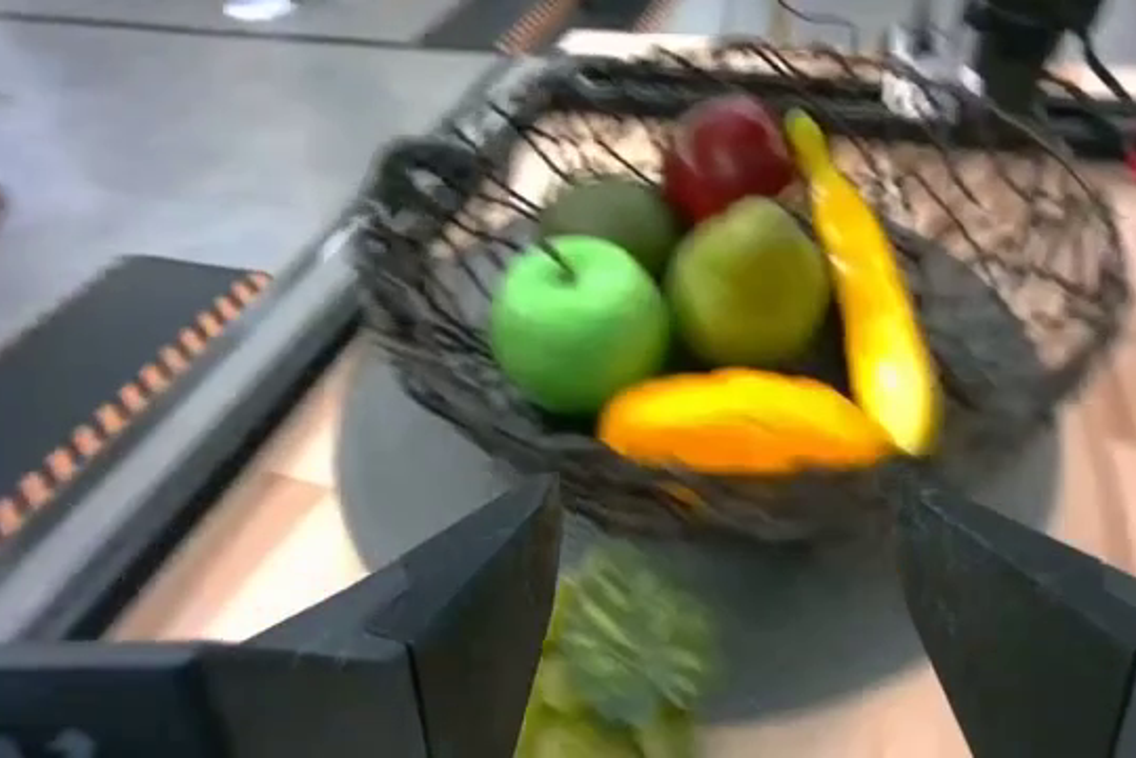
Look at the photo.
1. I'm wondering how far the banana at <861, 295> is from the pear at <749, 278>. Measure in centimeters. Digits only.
6.2
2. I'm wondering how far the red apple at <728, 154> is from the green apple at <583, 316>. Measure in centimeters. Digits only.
13.9
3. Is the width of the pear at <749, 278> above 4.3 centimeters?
yes
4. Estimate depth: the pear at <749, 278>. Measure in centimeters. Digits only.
29.9
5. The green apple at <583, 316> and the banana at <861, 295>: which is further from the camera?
banana
